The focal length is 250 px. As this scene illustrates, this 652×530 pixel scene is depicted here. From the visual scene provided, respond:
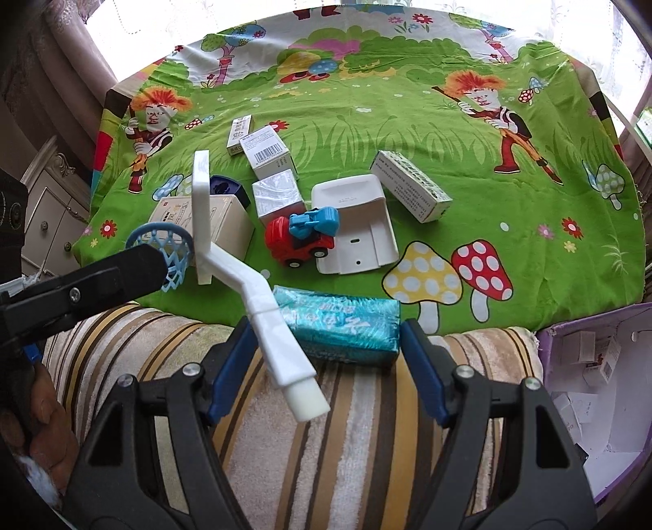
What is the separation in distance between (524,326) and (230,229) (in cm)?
25.6

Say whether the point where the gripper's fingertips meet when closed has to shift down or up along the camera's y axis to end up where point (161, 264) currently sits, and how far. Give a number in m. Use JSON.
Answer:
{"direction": "up", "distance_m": 0.032}

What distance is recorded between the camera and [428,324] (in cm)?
17.2

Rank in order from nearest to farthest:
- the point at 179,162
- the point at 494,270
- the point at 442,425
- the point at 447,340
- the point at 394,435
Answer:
the point at 442,425
the point at 394,435
the point at 447,340
the point at 494,270
the point at 179,162

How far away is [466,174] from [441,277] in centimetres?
12.6

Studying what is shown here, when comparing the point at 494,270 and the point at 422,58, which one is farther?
the point at 422,58

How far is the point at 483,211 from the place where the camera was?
0.207m

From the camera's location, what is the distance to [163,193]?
0.924ft

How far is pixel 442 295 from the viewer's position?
18.0 centimetres

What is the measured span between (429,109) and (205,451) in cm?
39.8

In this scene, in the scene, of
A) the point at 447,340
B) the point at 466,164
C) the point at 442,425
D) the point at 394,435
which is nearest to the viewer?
the point at 442,425

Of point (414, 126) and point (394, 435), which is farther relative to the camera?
point (414, 126)

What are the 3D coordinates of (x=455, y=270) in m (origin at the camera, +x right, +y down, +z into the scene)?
(0.103, 0.014, 0.187)

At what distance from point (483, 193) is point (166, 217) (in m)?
0.307

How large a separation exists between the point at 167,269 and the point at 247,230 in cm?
14.2

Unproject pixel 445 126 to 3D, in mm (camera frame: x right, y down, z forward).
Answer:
(150, -165, 272)

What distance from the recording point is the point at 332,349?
11.5cm

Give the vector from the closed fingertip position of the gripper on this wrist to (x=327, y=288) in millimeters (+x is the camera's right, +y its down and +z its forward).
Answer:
(-3, -9, 68)

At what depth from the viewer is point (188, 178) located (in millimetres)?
288

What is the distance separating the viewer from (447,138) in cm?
26.0

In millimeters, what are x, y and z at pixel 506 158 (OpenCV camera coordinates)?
(216, -116, 235)

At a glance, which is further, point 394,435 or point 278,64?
point 278,64

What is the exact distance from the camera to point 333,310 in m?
0.121

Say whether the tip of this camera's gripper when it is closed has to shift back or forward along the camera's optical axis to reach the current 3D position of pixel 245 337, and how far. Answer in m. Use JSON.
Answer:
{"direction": "back", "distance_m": 0.032}

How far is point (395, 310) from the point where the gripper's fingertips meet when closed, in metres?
0.034

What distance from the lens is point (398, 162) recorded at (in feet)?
0.659

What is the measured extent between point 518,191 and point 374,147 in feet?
0.568
